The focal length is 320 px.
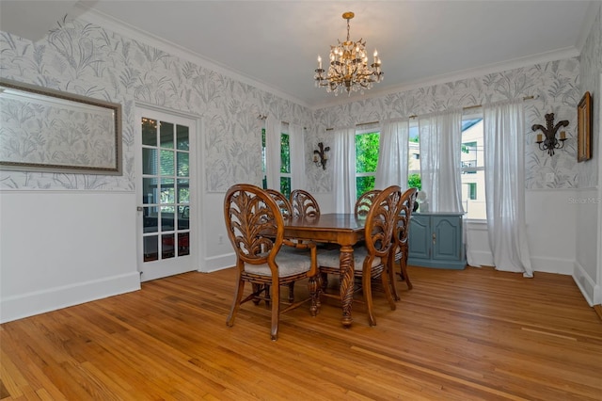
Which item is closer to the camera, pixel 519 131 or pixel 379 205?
pixel 379 205

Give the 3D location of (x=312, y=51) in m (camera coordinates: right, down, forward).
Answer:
(0.14, -1.76, 3.74)

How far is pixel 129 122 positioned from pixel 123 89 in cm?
33

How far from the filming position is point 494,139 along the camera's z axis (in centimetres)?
414

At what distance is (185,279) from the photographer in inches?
144

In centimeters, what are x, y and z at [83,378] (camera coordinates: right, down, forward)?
(-112, 91, 162)

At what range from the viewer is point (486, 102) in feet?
13.9

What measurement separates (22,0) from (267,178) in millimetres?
3201

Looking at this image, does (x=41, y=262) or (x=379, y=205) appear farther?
(x=41, y=262)

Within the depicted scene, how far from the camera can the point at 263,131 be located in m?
4.95

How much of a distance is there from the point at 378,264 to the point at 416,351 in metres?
0.71

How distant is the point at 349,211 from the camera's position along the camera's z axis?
210 inches

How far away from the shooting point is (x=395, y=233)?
2674 millimetres

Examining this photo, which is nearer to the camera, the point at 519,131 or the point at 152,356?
the point at 152,356

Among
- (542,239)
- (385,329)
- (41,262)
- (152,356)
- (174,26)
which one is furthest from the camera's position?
(542,239)

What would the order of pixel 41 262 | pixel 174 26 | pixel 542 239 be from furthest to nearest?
pixel 542 239 > pixel 174 26 > pixel 41 262

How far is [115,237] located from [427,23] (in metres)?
3.73

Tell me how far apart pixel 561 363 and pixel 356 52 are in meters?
2.72

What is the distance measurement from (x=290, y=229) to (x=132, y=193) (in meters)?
1.91

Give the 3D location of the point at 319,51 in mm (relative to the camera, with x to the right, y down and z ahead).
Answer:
(216, -1759, 3732)

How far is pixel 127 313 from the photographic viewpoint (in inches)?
99.9

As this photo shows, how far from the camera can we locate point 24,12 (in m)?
2.24

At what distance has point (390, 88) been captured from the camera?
195 inches
